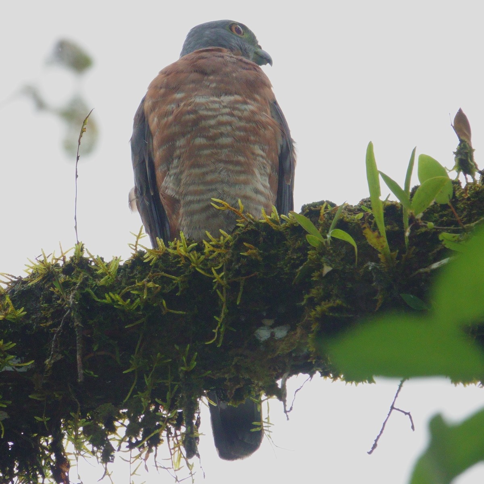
Question: Quick check: how far is the green leaf @ column 376, row 199 from the bare twig @ column 77, row 160?
Answer: about 24.5 centimeters

Question: Check the photo: how much farther is pixel column 193, row 65 than pixel column 103, row 324?
Answer: about 28.5 centimeters

Question: The bare twig @ column 77, row 160 is how far from the camera?
Answer: about 59.2 centimeters

Question: Range to pixel column 439, row 354?
Answer: about 31.9 centimeters

